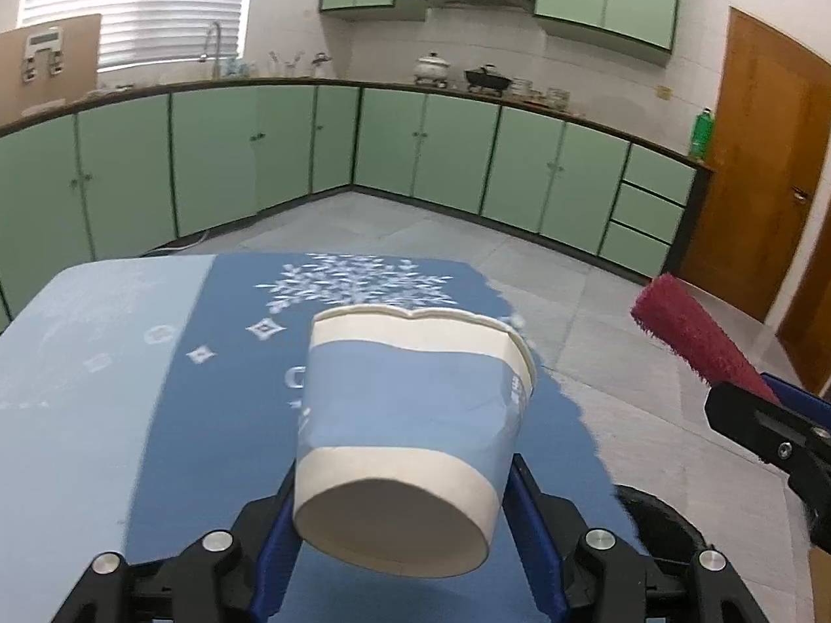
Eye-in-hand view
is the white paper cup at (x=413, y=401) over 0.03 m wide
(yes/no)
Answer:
yes
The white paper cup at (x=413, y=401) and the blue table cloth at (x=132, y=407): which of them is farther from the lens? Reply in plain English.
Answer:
Of the white paper cup at (x=413, y=401) and the blue table cloth at (x=132, y=407), the more distant from the viewpoint is the blue table cloth.
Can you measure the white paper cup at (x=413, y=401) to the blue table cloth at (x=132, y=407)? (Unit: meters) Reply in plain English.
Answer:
The distance from the white paper cup at (x=413, y=401) to the blue table cloth at (x=132, y=407) is 0.257 m.
